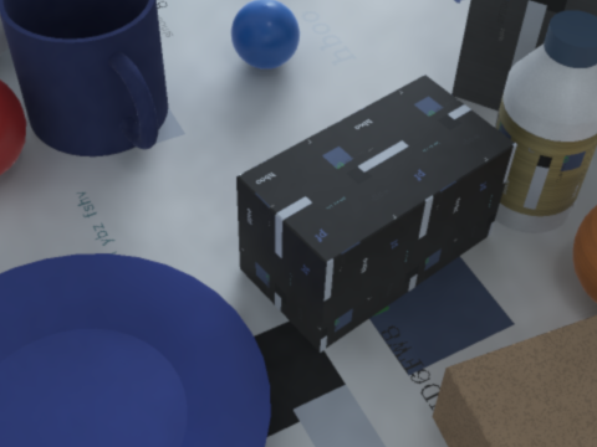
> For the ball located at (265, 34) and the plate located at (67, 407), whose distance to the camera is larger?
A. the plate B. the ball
B
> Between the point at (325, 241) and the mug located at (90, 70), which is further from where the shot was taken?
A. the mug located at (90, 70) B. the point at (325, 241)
A
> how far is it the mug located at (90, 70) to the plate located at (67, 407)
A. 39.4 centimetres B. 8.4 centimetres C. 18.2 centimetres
C
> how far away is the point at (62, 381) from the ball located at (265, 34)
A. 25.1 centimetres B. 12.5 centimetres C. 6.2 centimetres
A
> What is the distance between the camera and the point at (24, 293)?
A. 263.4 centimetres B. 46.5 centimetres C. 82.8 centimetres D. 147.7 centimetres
B
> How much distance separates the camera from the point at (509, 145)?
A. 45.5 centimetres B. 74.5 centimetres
A
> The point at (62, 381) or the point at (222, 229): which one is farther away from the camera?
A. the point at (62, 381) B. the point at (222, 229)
B
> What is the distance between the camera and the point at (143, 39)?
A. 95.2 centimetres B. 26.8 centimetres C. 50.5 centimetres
C
